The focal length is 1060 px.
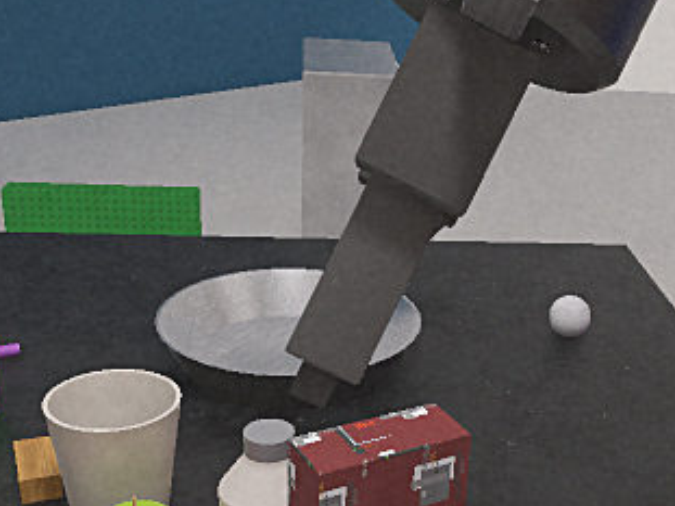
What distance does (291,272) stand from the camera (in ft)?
3.630

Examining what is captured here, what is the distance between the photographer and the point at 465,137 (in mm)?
299

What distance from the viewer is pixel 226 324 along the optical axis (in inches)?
42.30

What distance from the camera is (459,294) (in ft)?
3.842

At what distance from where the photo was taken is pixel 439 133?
0.982 feet

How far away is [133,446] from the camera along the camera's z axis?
2.325ft

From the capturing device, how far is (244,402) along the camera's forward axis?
92.8 centimetres

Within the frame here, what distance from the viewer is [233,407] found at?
928 millimetres
